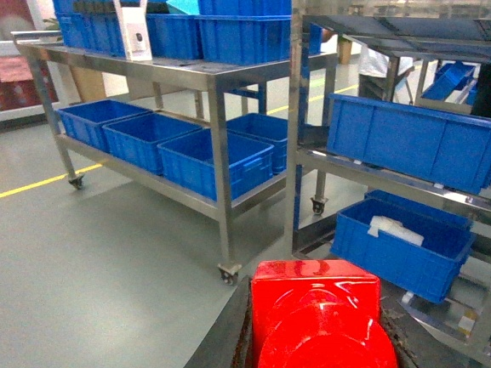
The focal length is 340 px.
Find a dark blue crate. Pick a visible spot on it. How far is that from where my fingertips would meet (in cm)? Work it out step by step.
Where the fingertips would meet: pixel (306, 289), depth ≈ 10.1 cm
Dark blue crate: pixel (424, 269), depth ≈ 109.0 cm
Ahead = object depth - fingertip depth = 109.0 - 10.1 = 98.9 cm
Right of the fingertips ≈ 46.3 cm
Down from the fingertips ≈ 16.0 cm
Distance = sqrt(ahead^2 + right^2 + down^2) = sqrt(98.9^2 + 46.3^2 + 16.0^2) = 110.4 cm
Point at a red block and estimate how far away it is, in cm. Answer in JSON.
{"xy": [324, 353], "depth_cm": 6.7}
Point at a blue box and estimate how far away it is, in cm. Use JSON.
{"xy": [252, 166], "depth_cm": 142.3}
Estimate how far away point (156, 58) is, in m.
1.525
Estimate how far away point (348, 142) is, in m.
1.026
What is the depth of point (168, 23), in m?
1.452
